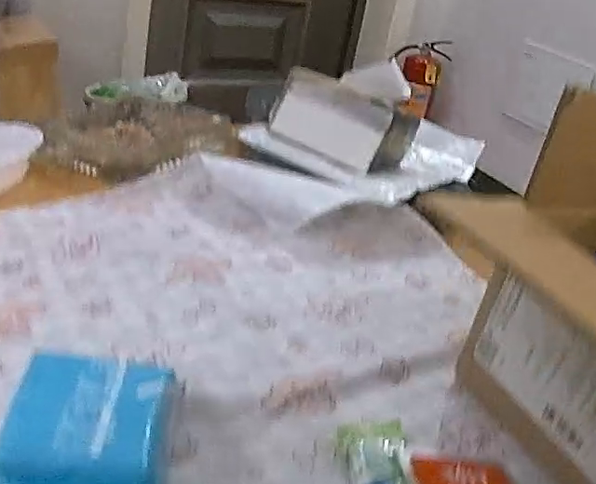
Report the depth value at the spot at pixel (233, 137).
Roughly 22.0 inches.
For this image, determine the depth of the spot at pixel (37, 300).
Roughly 13.3 inches from the viewpoint.
Is the spot at pixel (255, 378) at a shallower depth than the spot at pixel (466, 42)? Answer yes or no.
Yes
Depth comparison between the spot at pixel (537, 413) and the spot at pixel (298, 196): which is farther?
Probably the spot at pixel (298, 196).
Find the depth of the spot at pixel (479, 245).
Estimated at 8.2 inches.
Length of the straight line joining the spot at pixel (298, 196) and the spot at pixel (537, 413)?
About 9.7 inches apart.
